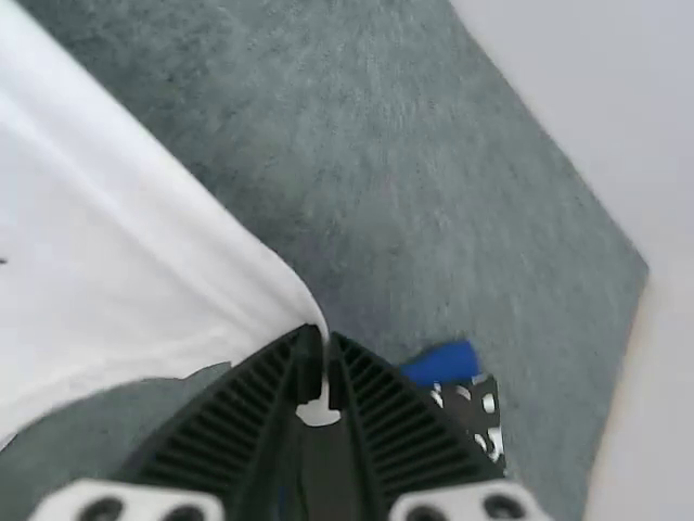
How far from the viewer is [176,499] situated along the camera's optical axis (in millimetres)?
72

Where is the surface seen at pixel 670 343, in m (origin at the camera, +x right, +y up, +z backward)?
(0.339, -0.089, -0.531)

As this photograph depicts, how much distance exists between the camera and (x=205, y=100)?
0.947ft

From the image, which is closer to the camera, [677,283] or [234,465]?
[234,465]

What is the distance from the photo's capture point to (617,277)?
20.33 inches

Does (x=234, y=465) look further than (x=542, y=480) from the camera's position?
No

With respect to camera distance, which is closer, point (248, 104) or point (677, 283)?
point (248, 104)

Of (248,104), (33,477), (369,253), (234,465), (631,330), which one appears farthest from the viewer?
(631,330)

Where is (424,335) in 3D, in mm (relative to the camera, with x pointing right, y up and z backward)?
(50, -56, -366)

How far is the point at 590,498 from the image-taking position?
464 mm

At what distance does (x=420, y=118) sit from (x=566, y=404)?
0.959ft

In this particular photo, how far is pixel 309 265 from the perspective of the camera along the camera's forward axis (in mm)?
317

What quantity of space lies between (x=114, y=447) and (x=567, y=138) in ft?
1.508

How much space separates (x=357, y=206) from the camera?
341mm

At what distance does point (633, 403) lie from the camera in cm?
51.1

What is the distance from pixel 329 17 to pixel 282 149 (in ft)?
0.345

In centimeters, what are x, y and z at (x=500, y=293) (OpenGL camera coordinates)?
(12.1, -2.8, -41.6)

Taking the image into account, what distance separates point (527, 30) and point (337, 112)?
200mm

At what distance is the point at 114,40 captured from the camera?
0.264 meters

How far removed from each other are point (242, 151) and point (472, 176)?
19.9cm

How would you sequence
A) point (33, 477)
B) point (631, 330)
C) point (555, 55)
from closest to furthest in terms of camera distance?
point (33, 477) < point (555, 55) < point (631, 330)

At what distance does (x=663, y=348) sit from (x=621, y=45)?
325 mm

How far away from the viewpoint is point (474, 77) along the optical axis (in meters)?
0.417
